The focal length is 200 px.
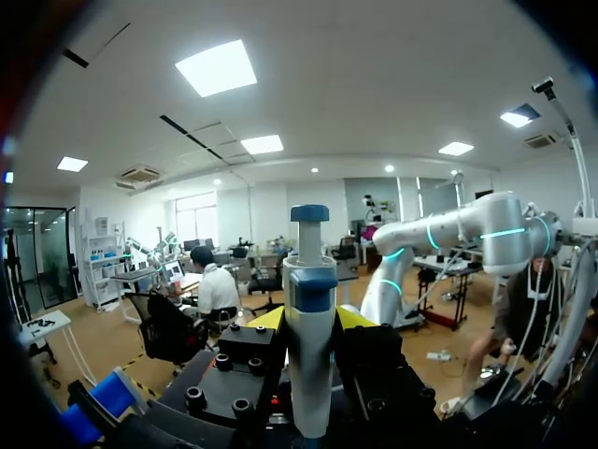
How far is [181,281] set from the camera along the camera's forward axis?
6.370 ft

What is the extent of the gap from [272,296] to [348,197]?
325.4 cm

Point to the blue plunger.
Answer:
(308, 213)

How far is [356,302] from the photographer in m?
3.033

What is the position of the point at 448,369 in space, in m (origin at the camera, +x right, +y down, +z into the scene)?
(1.201, 1.162, 1.068)

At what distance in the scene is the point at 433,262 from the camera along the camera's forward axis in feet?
6.894

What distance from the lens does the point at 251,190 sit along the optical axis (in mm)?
5003

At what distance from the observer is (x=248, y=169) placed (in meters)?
3.853

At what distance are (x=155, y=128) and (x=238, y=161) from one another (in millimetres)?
1960

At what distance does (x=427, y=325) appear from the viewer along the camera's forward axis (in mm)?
1886

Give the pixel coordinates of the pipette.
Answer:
(308, 347)

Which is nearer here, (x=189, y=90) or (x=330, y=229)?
(x=189, y=90)

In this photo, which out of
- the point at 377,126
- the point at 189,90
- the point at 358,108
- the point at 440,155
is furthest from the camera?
the point at 440,155

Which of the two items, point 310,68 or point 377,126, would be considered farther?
point 377,126

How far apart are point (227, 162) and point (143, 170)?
5.781 ft

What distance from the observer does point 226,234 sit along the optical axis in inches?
195.56

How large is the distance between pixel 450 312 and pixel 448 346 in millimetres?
873

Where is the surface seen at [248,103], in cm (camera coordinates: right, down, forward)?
(-65.8, -142.5, 175.2)

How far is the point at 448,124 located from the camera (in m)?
2.122
